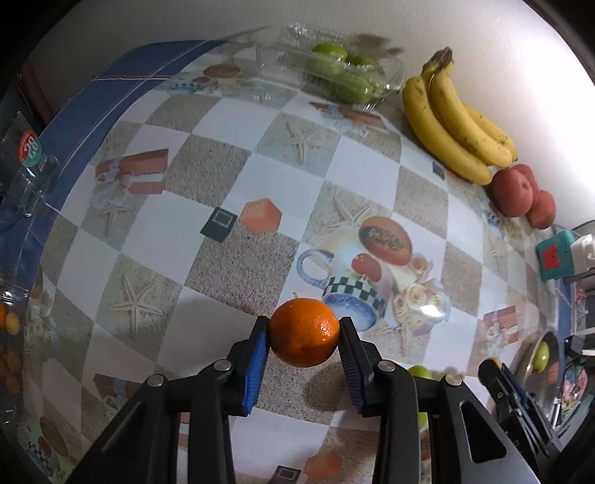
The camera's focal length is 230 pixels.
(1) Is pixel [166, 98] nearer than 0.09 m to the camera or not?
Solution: No.
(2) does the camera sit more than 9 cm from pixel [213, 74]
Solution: Yes.
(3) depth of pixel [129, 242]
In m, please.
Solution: Approximately 0.141 m.
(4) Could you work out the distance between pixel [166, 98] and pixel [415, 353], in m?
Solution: Approximately 0.358 m.
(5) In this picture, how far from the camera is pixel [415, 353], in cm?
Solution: Approximately 16.1 cm.
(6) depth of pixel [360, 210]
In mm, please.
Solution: Approximately 181 mm.
